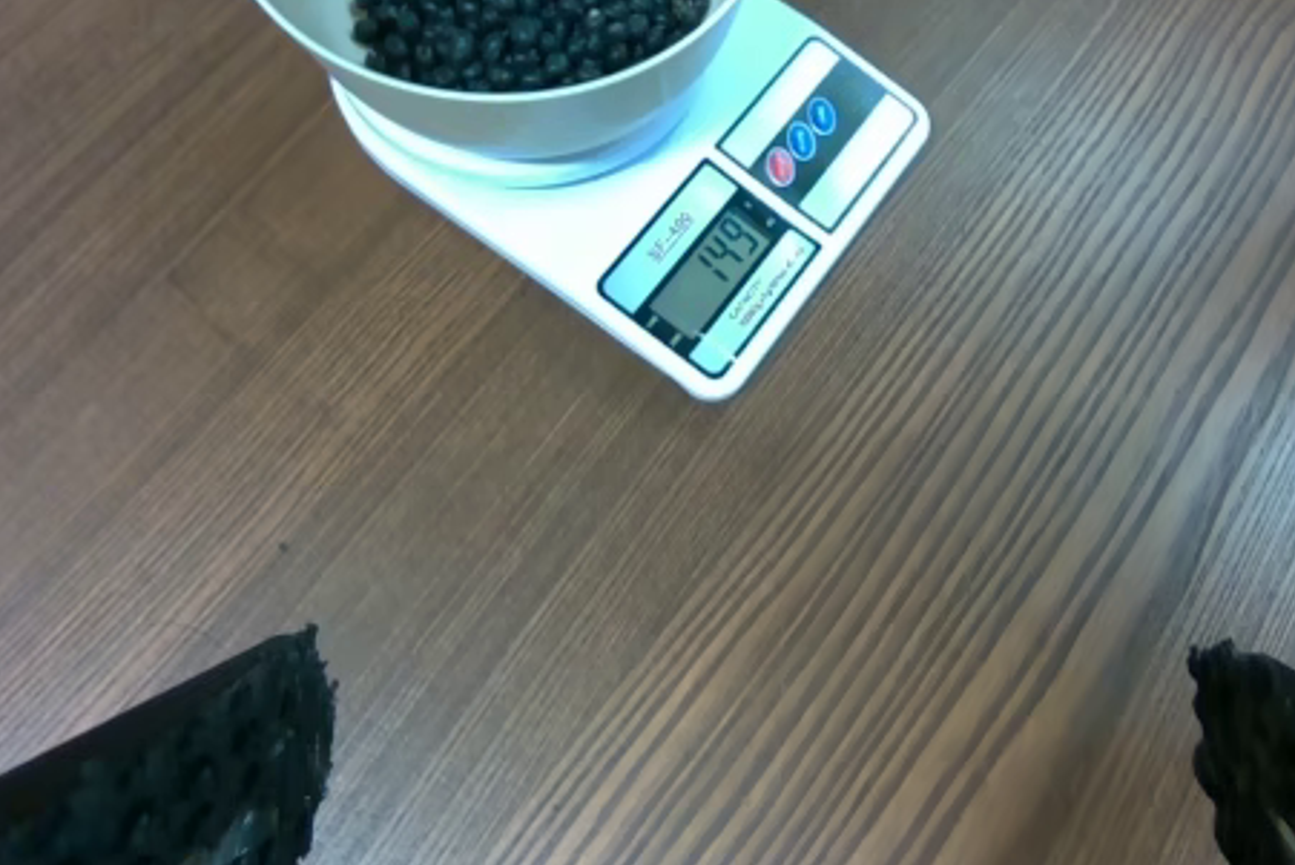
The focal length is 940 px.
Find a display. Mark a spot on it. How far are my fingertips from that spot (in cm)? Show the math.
Where the fingertips would meet: pixel (776, 693), depth ≈ 9.5 cm
Display: pixel (733, 245), depth ≈ 34.3 cm
Forward = object depth − fingertip depth = 34.3 − 9.5 = 24.8 cm
Right of the fingertips ≈ -1.8 cm
Down from the fingertips ≈ -7.7 cm
Distance = √(forward² + right² + down²) = √(24.8² + (-1.8)² + (-7.7)²) = 26.0 cm
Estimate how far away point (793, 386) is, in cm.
34.8
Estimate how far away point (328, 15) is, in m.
0.312
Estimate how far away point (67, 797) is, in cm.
6.3
